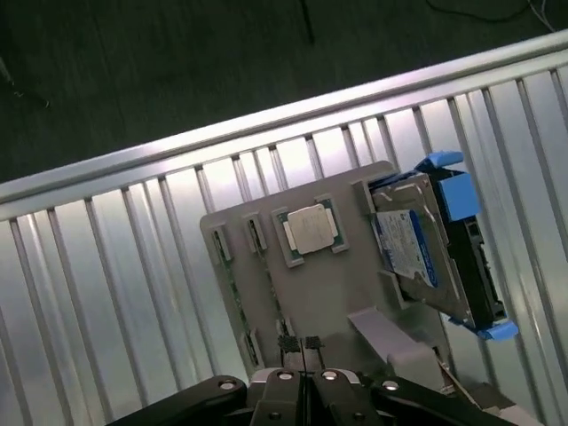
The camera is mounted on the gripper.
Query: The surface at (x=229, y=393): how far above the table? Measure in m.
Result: Roughly 0.269 meters
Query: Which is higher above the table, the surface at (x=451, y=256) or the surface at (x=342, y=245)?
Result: The surface at (x=451, y=256)
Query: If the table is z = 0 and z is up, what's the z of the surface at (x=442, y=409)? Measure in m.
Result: Roughly 0.278 meters
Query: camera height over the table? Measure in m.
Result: Roughly 0.367 meters
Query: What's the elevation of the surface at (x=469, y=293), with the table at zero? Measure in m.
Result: Roughly 0.157 meters
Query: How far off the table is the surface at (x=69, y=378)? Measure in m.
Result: Roughly 0.000 meters
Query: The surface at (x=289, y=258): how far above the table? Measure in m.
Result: Roughly 0.019 meters
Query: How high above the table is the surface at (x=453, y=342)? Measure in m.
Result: Roughly 0.000 meters
